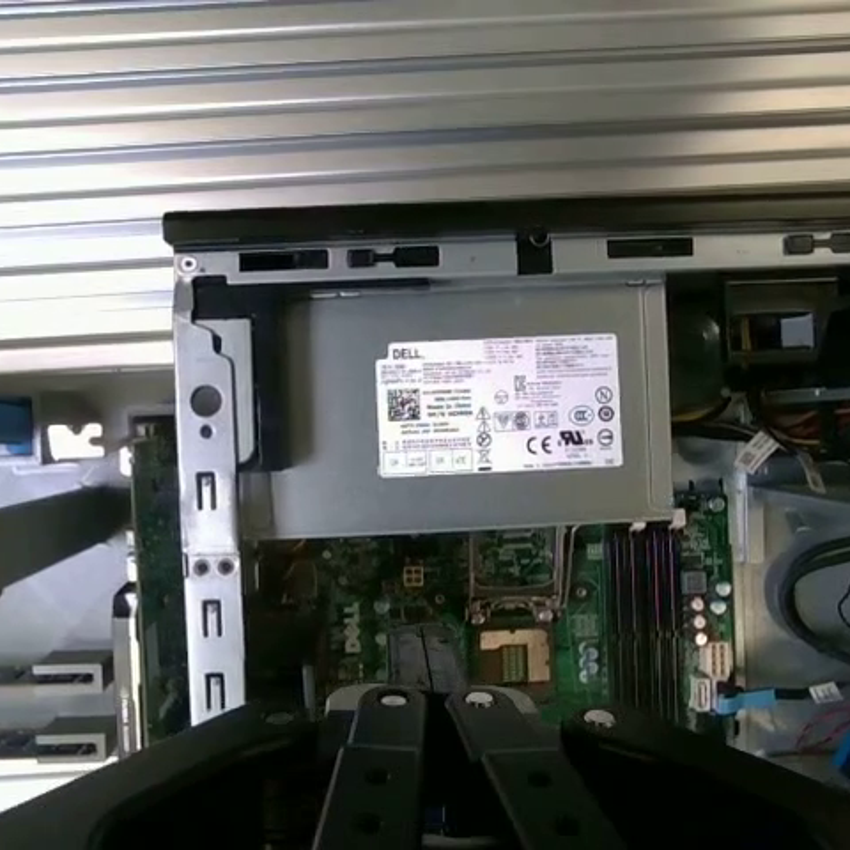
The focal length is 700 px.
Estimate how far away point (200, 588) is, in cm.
20.7
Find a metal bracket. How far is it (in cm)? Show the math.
Location: (204, 406)
Opposite edges: (182, 490), (237, 488)
Span in the image = sqrt((237 - 182)^2 + (490 - 488)^2) = 55 px
Actual span: about 1.6 cm
Distance = focal length * actual span / span in the image = 700 * 1.6 / 55 = 20.4 cm
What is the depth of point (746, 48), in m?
0.372
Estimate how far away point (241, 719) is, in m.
0.106
